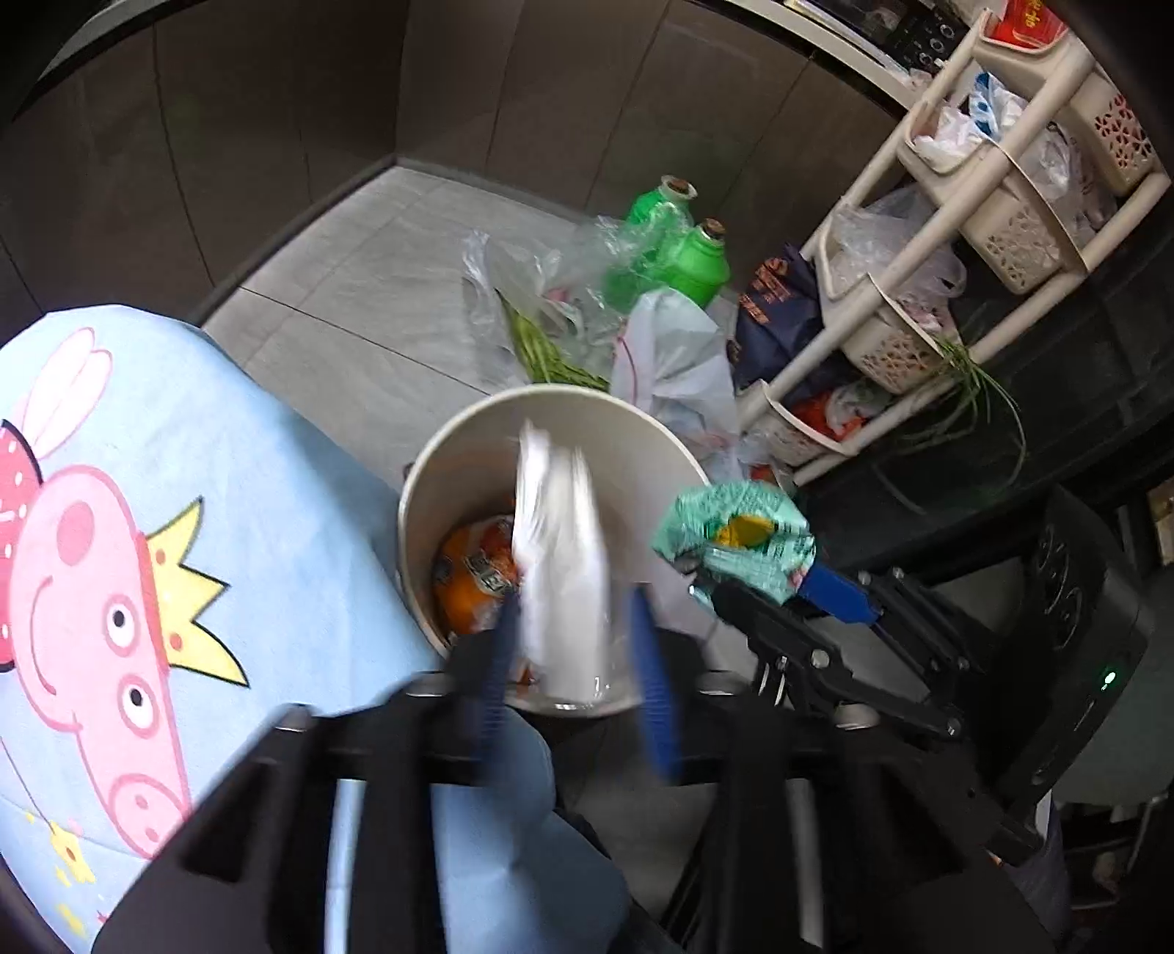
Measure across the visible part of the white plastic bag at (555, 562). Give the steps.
Actual size ≈ 3.5 cm
Edges: (518, 566), (606, 558)
Apparent size = √((606 − 518)² + (566 − 558)²) = 88 px
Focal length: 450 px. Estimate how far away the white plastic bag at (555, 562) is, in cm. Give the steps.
Distance from the camera = focal length × actual size / apparent size = 450 × 3.5 / 88 = 17.9 cm
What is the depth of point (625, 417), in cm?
29.1
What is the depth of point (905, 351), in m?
0.498
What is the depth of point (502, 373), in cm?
84.1
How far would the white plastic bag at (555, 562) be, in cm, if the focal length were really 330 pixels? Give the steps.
Distance from the camera = focal length × actual size / apparent size = 330 × 3.5 / 88 = 13.1 cm
